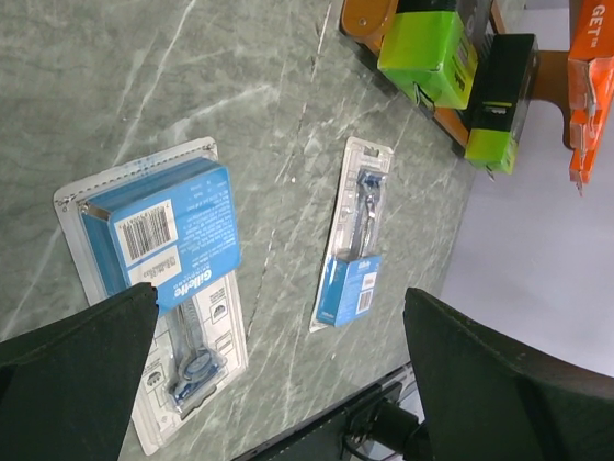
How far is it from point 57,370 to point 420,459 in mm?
619

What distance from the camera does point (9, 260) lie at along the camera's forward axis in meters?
0.186

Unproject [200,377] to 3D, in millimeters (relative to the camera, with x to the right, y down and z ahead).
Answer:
(-73, 100, 288)

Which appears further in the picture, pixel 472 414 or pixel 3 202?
pixel 3 202

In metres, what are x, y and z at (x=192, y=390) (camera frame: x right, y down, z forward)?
(-0.078, 0.108, 0.286)

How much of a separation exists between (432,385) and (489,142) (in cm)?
58.3

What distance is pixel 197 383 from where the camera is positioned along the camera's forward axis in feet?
0.951

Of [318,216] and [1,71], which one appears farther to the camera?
[318,216]

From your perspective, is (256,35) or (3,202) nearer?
(3,202)

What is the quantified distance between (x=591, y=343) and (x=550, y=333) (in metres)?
0.064

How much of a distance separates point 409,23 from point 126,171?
0.251 meters

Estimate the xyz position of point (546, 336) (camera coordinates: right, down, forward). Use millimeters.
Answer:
(451, 200, 806)

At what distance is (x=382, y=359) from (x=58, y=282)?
1.766 ft

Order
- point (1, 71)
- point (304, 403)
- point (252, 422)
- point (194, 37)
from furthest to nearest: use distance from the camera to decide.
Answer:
point (304, 403) > point (252, 422) > point (194, 37) > point (1, 71)

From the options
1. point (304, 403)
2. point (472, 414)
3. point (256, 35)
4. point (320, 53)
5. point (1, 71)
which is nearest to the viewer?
point (472, 414)

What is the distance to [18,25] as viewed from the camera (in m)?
0.169

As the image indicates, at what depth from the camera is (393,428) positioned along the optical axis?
2.063ft

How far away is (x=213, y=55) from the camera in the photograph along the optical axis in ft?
0.830

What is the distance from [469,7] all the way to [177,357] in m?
0.356

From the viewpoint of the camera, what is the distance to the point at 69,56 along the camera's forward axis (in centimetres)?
18.8

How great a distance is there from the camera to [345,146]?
0.403m

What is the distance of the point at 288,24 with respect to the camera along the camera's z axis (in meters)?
0.299

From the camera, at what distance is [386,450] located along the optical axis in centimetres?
69.1
